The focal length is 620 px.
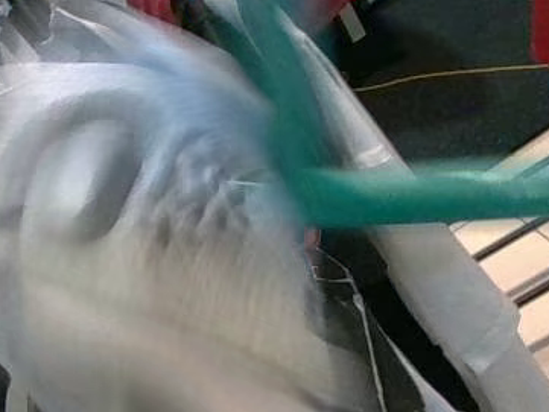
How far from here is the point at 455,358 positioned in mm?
756

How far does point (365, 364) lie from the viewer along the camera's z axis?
0.07 meters

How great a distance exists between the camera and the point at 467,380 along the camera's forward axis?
79.3 centimetres

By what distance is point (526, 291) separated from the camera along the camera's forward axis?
108.8 cm

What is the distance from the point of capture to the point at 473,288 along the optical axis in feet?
2.32

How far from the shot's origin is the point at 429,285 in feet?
2.28

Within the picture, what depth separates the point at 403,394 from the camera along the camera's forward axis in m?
0.07
